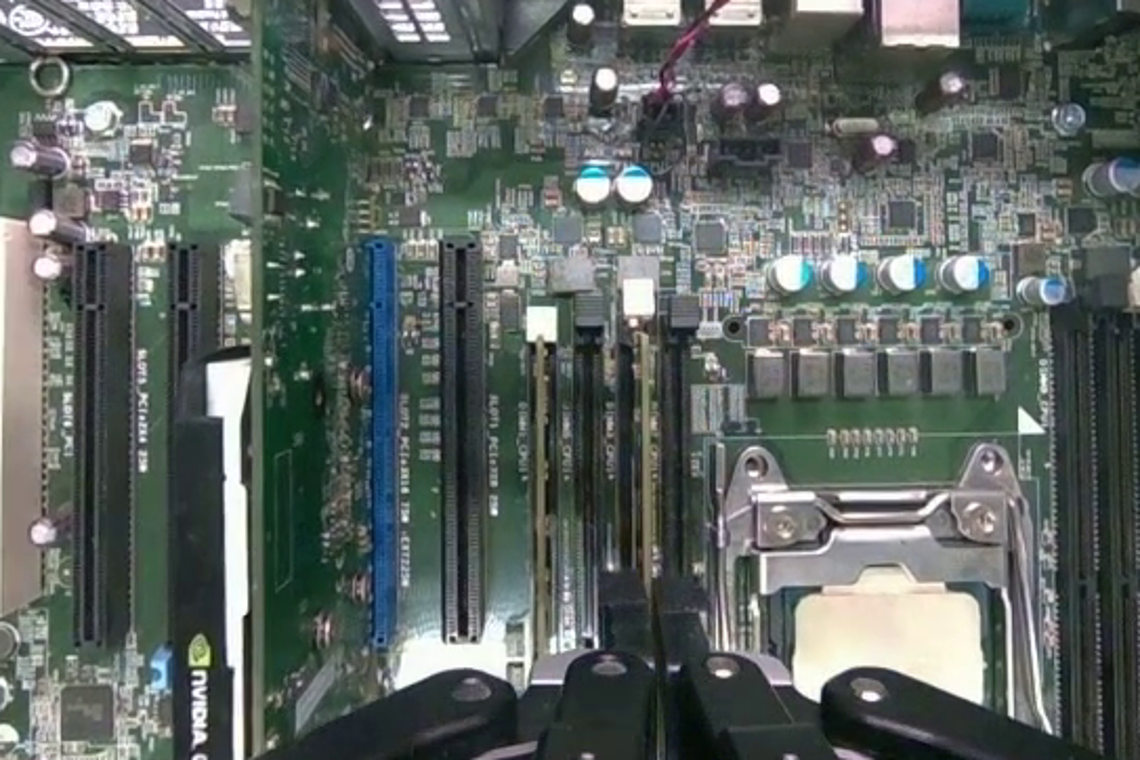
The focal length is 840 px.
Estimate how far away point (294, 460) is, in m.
0.135
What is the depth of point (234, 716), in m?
0.122
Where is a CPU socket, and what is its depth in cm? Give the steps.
Pixel: (882, 605)
Edges: (717, 588), (1036, 585)
Size in the image = sqrt((1036 - 717)^2 + (588 - 585)^2) = 319 px
True size ≈ 7.4 cm
Distance = focal length * true size / size in the image = 840 * 7.4 / 319 = 19.5 cm
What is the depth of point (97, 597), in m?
0.181
